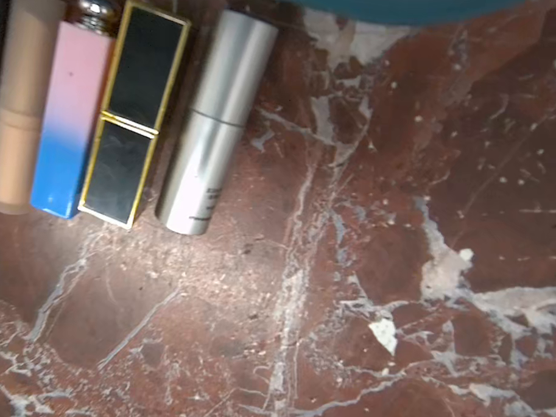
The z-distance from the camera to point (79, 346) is 19.2 cm.
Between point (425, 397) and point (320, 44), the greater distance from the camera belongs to point (425, 397).
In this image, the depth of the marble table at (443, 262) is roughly 18.7 cm.
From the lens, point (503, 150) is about 17.6 cm away.
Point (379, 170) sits 17.5 cm from the camera.
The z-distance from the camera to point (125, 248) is 17.9 cm.
